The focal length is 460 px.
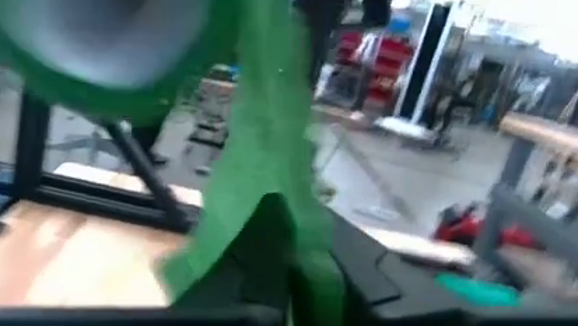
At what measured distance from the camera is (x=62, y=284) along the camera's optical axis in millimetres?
475

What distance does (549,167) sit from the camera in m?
2.002

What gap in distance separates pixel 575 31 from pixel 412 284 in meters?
5.397

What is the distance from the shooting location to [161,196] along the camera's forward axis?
2.154 ft

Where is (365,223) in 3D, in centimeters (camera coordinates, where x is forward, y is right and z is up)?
(317.2, 50.9, -40.3)

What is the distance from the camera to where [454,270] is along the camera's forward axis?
2.540 ft

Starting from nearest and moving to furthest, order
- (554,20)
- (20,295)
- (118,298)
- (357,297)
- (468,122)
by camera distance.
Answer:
(357,297) → (20,295) → (118,298) → (554,20) → (468,122)

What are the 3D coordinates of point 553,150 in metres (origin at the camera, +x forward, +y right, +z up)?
(1.980, 1.080, 0.056)

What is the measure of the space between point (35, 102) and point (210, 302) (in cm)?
63.9

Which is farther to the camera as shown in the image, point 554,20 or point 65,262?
point 554,20

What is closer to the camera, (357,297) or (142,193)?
(357,297)

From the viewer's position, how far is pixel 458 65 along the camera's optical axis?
500.7 cm

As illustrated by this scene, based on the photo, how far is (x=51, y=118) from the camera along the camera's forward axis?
0.605 m

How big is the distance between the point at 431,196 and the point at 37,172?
3.898 meters

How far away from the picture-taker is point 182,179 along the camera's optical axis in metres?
2.999

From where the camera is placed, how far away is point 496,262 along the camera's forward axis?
6.836ft

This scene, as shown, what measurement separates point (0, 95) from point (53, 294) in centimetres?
395.1
